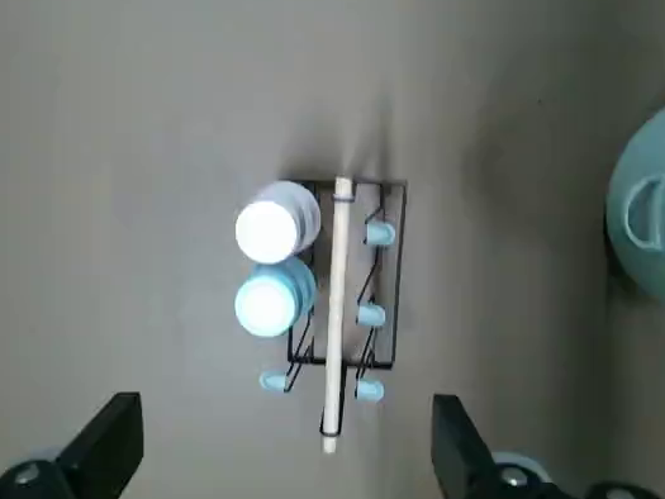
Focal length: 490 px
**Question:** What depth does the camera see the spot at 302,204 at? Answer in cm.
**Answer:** 48.1 centimeters

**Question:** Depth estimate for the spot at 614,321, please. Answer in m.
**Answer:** 0.597 meters

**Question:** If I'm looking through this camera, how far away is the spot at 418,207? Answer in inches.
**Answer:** 23.1 inches

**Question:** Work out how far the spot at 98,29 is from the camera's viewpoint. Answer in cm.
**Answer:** 57.2 centimeters

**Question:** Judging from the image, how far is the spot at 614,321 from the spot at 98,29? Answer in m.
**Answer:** 0.711 meters

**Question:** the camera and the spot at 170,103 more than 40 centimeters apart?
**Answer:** Yes

